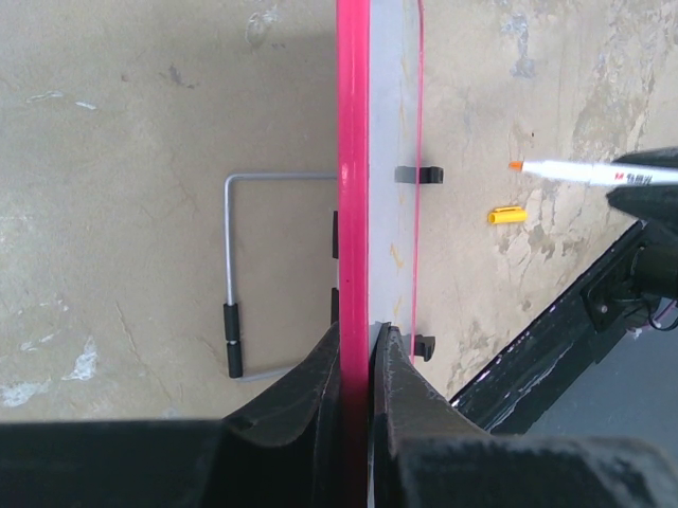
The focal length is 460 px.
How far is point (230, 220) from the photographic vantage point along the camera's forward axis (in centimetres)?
32.5

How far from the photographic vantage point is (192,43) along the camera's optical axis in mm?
293

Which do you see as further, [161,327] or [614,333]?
[614,333]

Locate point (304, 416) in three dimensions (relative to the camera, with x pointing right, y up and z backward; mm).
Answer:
(-6, -27, -77)

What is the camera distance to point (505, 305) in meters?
0.46

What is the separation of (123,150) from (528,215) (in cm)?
36.0

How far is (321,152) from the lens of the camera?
34.1 centimetres

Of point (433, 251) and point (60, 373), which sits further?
point (433, 251)

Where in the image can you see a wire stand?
[229, 254]

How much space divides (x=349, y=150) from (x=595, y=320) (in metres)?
0.54

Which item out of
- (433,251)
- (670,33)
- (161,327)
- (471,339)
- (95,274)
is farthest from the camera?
(670,33)

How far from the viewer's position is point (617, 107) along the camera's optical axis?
47.2 centimetres

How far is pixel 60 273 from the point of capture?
0.29m

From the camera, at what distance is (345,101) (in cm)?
9.0

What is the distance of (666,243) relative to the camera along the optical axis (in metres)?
0.51

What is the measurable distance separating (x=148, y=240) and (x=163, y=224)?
0.54 inches

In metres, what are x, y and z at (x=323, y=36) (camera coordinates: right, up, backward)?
(-0.010, 0.154, -0.325)

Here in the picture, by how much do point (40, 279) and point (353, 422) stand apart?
260mm
